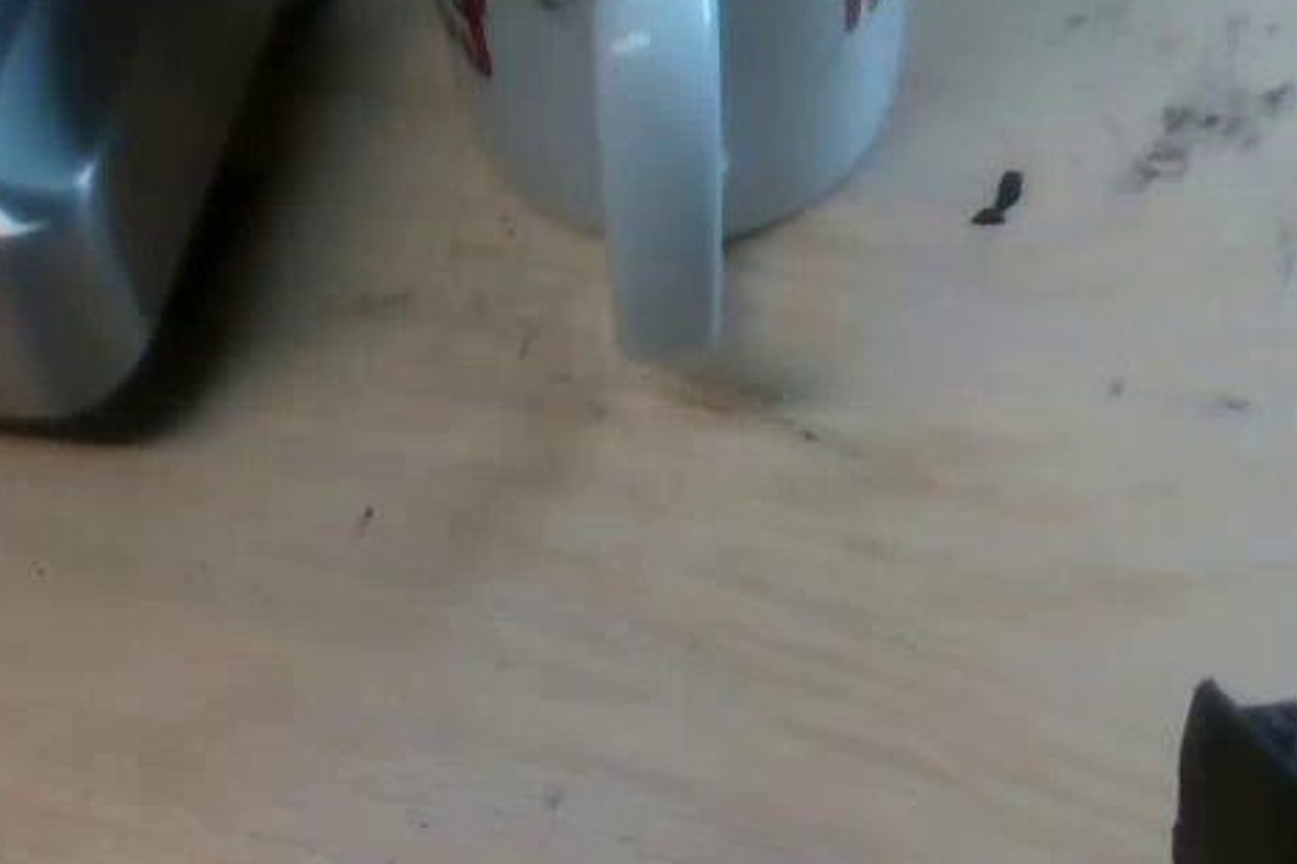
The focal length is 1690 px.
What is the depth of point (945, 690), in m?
0.255
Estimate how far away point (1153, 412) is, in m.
0.274
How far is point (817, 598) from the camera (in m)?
0.265
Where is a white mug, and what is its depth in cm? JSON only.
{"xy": [670, 1], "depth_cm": 22.1}
